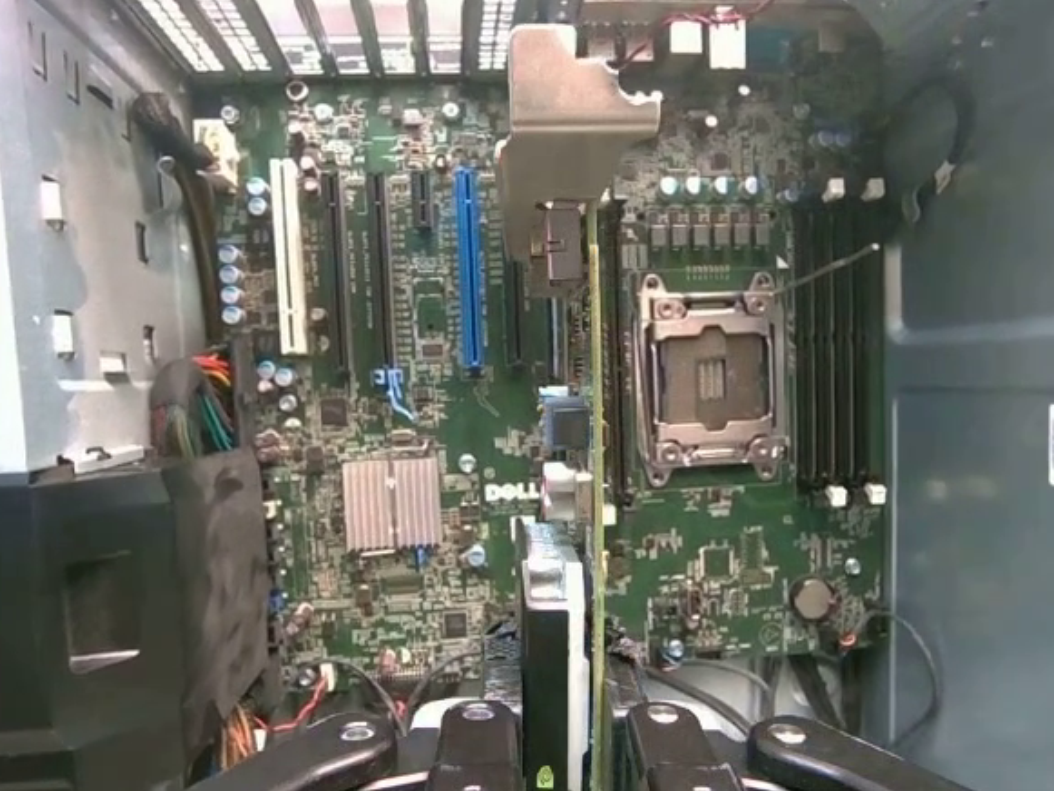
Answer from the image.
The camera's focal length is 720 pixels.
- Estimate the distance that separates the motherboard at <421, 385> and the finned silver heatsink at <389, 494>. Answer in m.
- about 0.054 metres
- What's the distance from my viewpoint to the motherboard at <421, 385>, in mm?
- about 339 millimetres
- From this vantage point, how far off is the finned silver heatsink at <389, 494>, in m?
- about 0.337 metres
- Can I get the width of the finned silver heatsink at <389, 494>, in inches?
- about 1.7 inches
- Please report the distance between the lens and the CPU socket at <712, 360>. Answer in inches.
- about 13.7 inches
